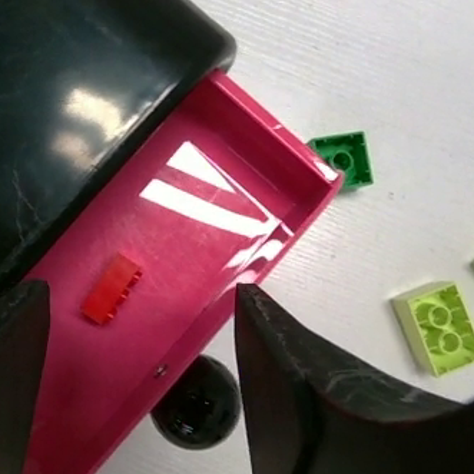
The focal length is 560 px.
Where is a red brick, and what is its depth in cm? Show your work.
Pixel: (112, 288)
Opposite edges: (90, 320), (131, 261)
Span in the image = √((131 − 90)² + (320 − 261)²) = 72 px
Physical span ≈ 2.4 cm
Distance from the camera = focal length × physical span / span in the image = 560 × 2.4 / 72 = 18.7 cm
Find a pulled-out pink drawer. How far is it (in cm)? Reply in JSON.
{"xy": [206, 191], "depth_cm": 20.2}
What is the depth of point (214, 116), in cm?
19.5
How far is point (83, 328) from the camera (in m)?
0.19
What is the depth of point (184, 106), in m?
0.20
